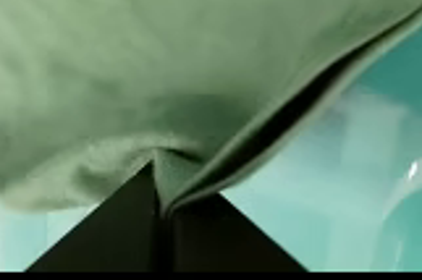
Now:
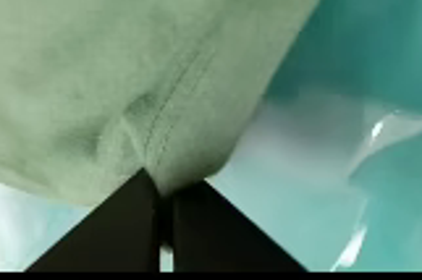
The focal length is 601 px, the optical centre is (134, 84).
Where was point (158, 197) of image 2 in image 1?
on the gripper
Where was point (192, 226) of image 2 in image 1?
on the gripper
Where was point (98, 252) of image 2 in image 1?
on the gripper
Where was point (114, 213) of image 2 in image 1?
on the gripper
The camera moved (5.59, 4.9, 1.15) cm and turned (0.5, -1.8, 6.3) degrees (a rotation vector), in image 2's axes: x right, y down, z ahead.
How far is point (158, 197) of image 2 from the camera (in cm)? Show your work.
In image 1: it moves with the camera, so can't triangulate
Estimated depth ≈ 14.3 cm
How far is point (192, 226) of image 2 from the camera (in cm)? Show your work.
In image 1: it moves with the camera, so can't triangulate
Estimated depth ≈ 12.2 cm
